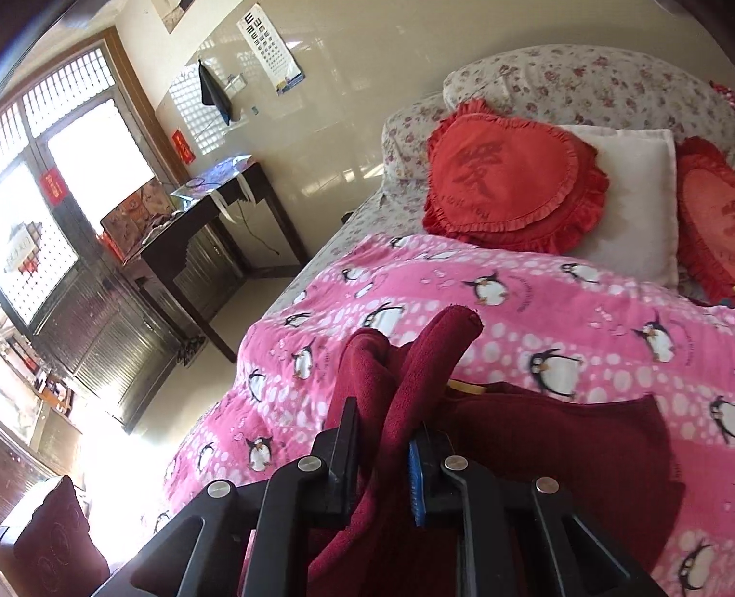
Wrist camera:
**Question:** How far away does the point at x=372, y=279 sit from the point where this was shot?
a) 94.0 cm
b) 389.7 cm
c) 46.2 cm
d) 191.5 cm
**Answer:** c)

**Question:** 10 cm: is the point at x=343, y=448 farther than that from the camera?
a) No
b) Yes
**Answer:** a)

**Question:** Camera-to-point at x=234, y=395 range?
a) 24.9 cm
b) 44.4 cm
c) 78.9 cm
d) 14.0 cm
**Answer:** b)

**Question:** How much is the distance from the point at x=501, y=154 to the point at x=343, y=448?
a) 37.7 cm
b) 58.8 cm
c) 24.2 cm
d) 15.6 cm
**Answer:** b)

**Question:** What depth does the camera see the point at x=246, y=203 at?
a) 253.2 cm
b) 439.1 cm
c) 761.8 cm
d) 145.9 cm
**Answer:** d)

**Question:** What's the spatial distance between the point at x=246, y=203 and the point at x=234, y=395?
a) 129.6 cm
b) 74.7 cm
**Answer:** a)

